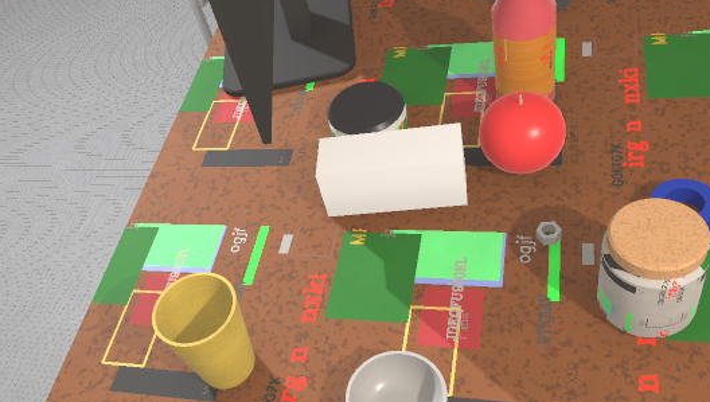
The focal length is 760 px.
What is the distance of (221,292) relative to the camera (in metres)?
0.646

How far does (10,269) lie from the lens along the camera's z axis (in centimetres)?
205.7

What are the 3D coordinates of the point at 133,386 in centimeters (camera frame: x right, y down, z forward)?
(-20.4, 17.1, 68.4)

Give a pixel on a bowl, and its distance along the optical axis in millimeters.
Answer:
(397, 398), 626 millimeters

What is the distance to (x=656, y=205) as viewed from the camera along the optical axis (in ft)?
1.962

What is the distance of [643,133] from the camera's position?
775mm

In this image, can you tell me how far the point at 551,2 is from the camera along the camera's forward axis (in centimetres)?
74.8

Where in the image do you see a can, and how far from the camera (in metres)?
(367, 109), 0.823 metres

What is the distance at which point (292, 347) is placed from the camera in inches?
26.84

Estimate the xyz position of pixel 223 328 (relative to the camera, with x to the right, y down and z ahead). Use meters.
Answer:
(-0.105, 0.102, 0.596)

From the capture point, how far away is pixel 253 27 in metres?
0.747

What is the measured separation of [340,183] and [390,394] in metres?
0.214

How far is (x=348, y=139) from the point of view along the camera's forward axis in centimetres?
76.0

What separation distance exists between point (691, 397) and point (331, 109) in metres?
0.447

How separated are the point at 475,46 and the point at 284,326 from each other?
16.60 inches

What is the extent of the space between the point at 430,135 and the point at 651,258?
249mm

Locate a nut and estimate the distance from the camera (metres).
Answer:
[551, 229], 0.713 metres
